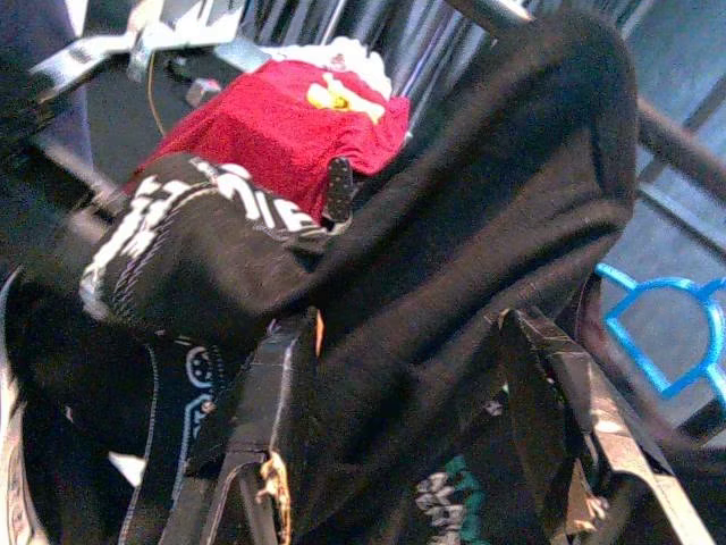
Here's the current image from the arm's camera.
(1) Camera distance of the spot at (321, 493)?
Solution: 4.2 inches
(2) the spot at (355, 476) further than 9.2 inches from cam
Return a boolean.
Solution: false
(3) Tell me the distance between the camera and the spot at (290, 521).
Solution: 3.0 inches
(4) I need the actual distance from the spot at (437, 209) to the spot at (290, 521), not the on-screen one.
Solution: 2.9 inches
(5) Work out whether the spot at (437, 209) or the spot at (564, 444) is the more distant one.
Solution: the spot at (437, 209)
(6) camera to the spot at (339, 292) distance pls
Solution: 4.4 inches
